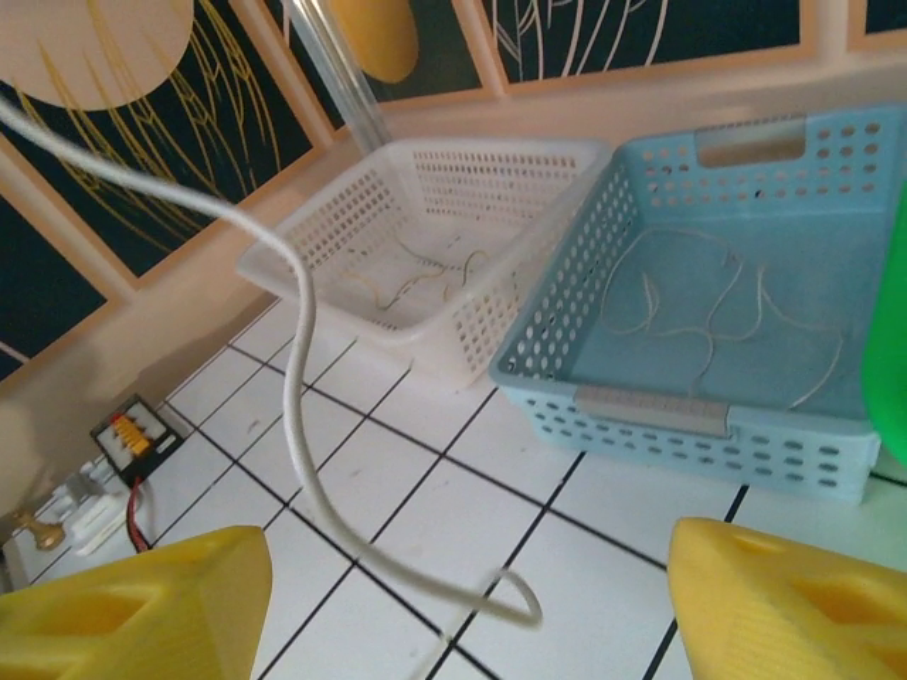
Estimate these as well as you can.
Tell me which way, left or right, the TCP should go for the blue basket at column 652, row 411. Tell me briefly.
Right.
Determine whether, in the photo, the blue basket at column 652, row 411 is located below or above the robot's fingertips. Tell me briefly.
The blue basket at column 652, row 411 appears above the robot's fingertips in the photo.
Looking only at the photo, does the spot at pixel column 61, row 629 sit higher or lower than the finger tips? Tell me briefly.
In the photo, the spot at pixel column 61, row 629 appears lower than the finger tips.
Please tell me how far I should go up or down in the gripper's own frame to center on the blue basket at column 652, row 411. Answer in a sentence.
Move 85 mm down.
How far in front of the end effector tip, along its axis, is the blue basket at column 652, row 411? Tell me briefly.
The blue basket at column 652, row 411: 174 mm.
